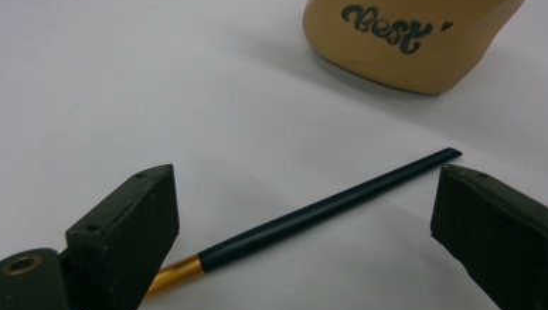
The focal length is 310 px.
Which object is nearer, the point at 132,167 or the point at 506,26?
the point at 132,167

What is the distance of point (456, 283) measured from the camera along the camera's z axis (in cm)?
10.0

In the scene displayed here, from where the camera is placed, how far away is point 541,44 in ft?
0.506

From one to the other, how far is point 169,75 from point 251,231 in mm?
88

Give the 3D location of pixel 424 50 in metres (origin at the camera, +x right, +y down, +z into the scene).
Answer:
(0.057, -0.040, 0.116)

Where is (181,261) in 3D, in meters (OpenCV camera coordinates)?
(-0.032, 0.036, 0.105)

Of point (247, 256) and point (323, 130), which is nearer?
point (247, 256)

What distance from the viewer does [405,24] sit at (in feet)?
0.364

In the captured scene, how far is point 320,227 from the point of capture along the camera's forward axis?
0.111 meters

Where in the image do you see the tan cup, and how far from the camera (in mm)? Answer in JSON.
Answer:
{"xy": [409, 33], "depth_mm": 113}

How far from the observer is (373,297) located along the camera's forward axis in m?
0.099

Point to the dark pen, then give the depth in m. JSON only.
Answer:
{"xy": [317, 214], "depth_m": 0.112}

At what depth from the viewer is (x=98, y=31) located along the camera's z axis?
6.58 inches

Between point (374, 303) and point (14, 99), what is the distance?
178 millimetres

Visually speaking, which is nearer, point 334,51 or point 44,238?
point 44,238

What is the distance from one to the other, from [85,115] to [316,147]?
105 mm

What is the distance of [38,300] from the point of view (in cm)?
4.9

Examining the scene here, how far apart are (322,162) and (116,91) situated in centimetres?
10.2

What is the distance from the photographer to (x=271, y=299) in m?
0.100
